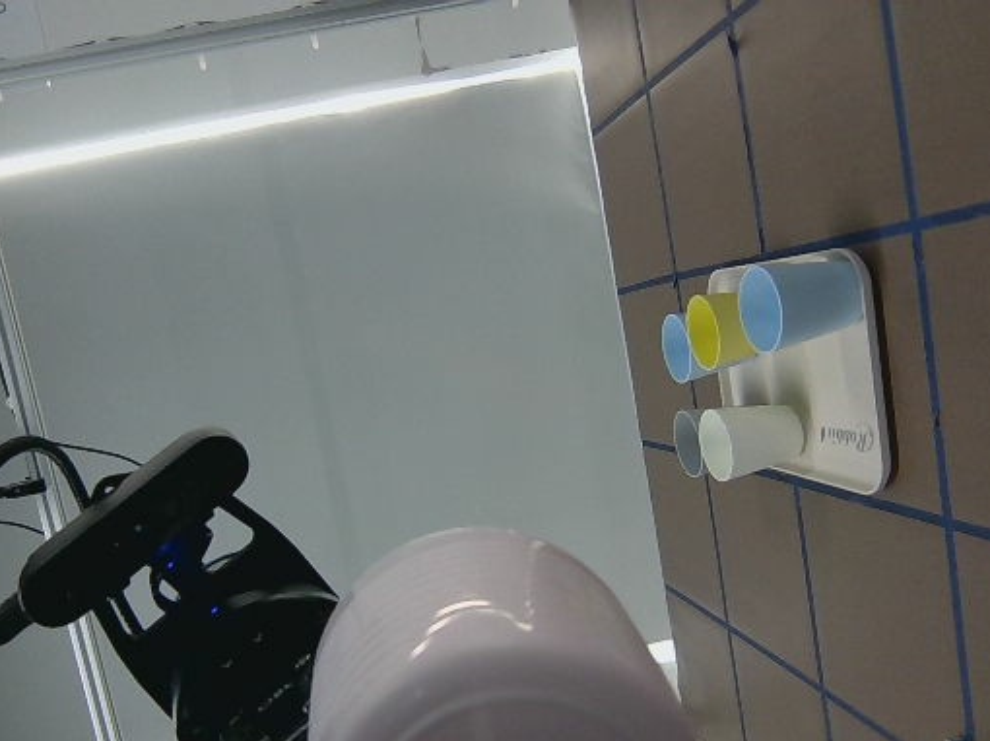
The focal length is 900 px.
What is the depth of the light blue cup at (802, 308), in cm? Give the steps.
Physical size ≈ 6.6 cm
Endpoints: (791, 262), (810, 337)
Size in pixels = √((810 - 791)² + (337 - 262)²) = 77 px
Distance from the camera = focal length · physical size / size in pixels = 900 · 6.6 / 77 = 77.1 cm
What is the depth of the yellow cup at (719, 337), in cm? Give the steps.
Physical size ≈ 7.3 cm
Endpoints: (706, 296), (729, 366)
Size in pixels = √((729 - 706)² + (366 - 296)²) = 74 px
Distance from the camera = focal length · physical size / size in pixels = 900 · 7.3 / 74 = 88.8 cm
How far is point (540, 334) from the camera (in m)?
2.19
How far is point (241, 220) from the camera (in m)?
2.13
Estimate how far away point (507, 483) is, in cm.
225.9
